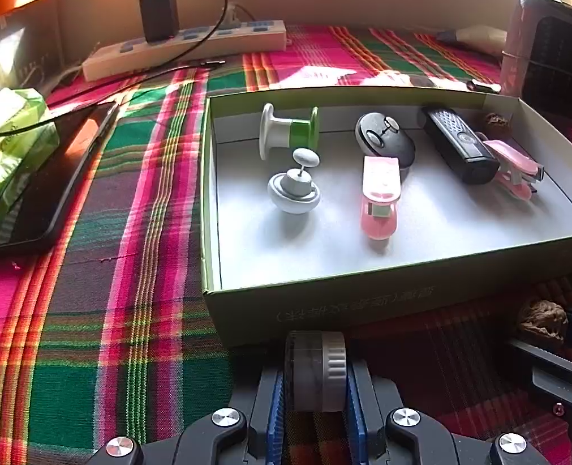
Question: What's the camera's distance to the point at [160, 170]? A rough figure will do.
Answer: 21 centimetres

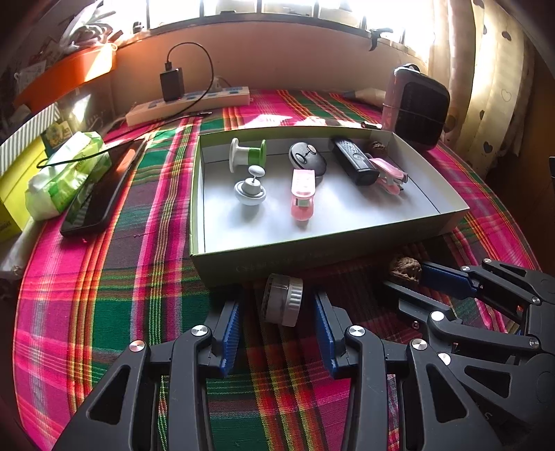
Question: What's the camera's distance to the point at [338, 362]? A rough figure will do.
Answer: 7 centimetres

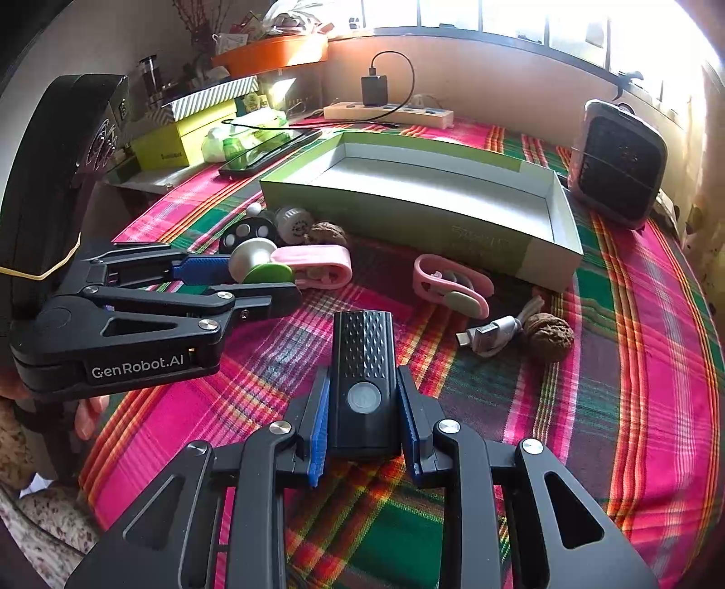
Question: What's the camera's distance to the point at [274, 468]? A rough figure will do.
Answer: 6 centimetres

